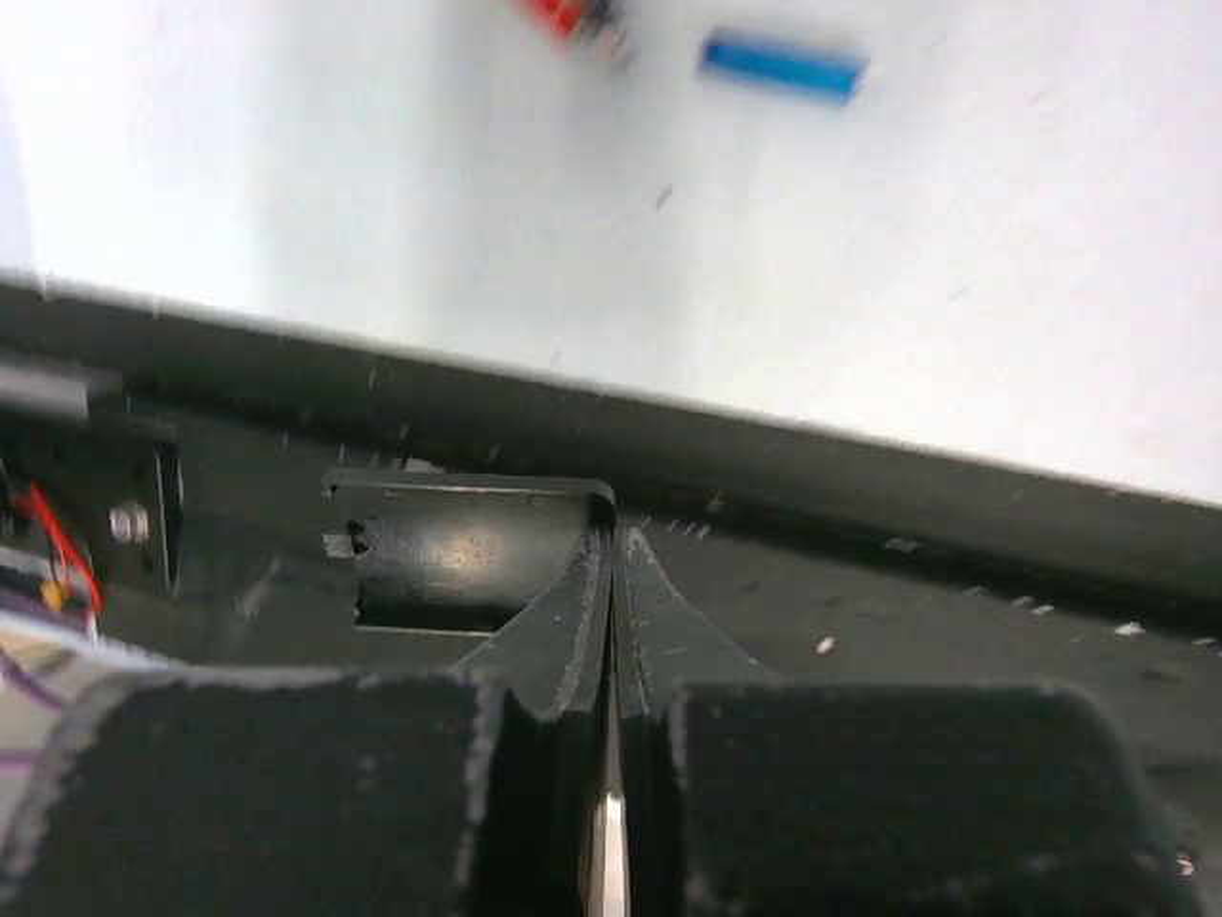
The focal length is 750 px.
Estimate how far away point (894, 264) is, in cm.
21.8
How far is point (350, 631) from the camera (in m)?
0.298
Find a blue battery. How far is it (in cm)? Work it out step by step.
Pixel: (829, 75)
Opposite edges: (706, 45), (858, 81)
Span in pixels = sqrt((858 - 706)**2 + (81 - 45)**2) = 156 px
True span ~ 4.4 cm
Depth = focal length * true span / span in pixels = 750 * 4.4 / 156 = 21.2 cm
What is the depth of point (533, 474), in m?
0.273
